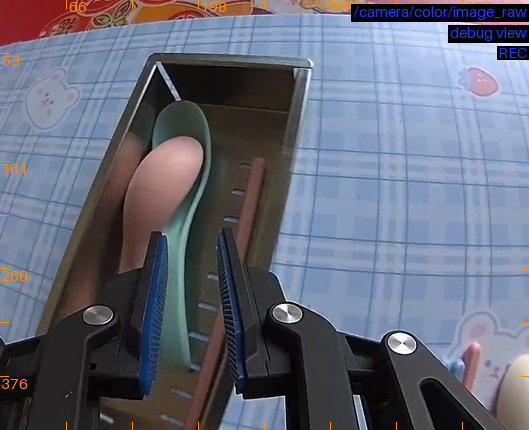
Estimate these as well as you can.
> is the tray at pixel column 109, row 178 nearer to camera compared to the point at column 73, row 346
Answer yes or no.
No
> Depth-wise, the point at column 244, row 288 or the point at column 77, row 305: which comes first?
The point at column 244, row 288
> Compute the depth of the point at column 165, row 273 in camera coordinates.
11 centimetres
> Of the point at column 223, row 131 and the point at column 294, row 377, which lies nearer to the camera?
The point at column 294, row 377
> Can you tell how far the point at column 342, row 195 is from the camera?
20 centimetres
